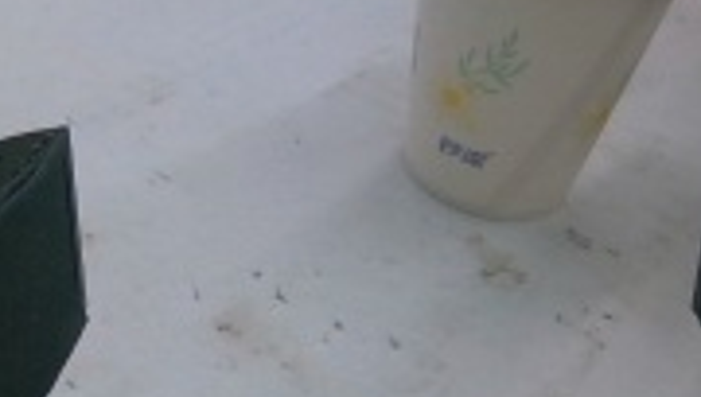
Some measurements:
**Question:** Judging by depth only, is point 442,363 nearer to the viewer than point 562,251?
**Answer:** Yes

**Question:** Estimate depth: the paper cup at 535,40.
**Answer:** The depth is 0.208 meters.

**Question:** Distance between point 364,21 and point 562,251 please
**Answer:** It's about 0.141 meters.

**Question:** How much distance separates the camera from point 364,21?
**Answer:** It's about 0.341 meters away.

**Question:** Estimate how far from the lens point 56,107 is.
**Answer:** Approximately 0.262 meters.

